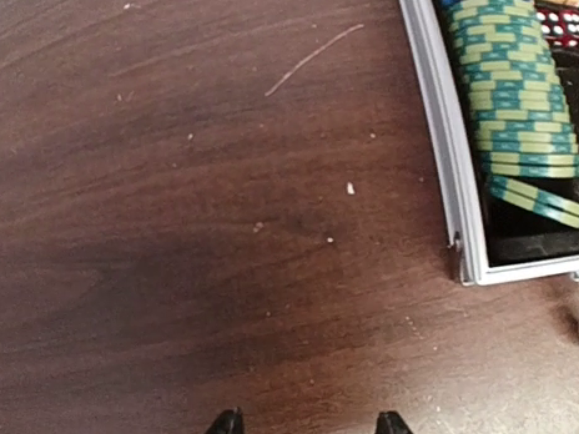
[request] Tell me how far into the scene point (x=6, y=61) sits, measured from the camera. (Unit: cm)
[reply] Along the camera's viewing axis, point (x=6, y=61) is 20.1 cm out.
[request] distance camera point (x=417, y=383)
(Unit: cm)
[reply] The distance from the camera to point (x=417, y=383) comes out to 14.8 cm.
[request] Can you tell how far point (x=290, y=291) is from the camera? (Unit: cm)
[reply] Measured from the camera, point (x=290, y=291) is 16.0 cm away.
[request] Point (x=550, y=253) is how far from the camera? (Unit: cm)
[reply] Seen from the camera, point (x=550, y=253) lies at a depth of 11.7 cm.
[request] Quick sanity check: point (x=149, y=203) more than 10 cm out from the camera?
[reply] Yes
[request] Would you say point (x=187, y=71) lies more than 40 cm from where the camera is?
[reply] No
[request] Measure the straight-line distance from point (x=176, y=415) to point (x=290, y=291). (Unit: cm)
[reply] The direct distance between point (x=176, y=415) and point (x=290, y=291) works out to 7.2 cm.
[request] Where along the depth axis is point (x=176, y=415), counting from the camera? (Unit: cm)
[reply] Point (x=176, y=415) sits 15.7 cm from the camera.
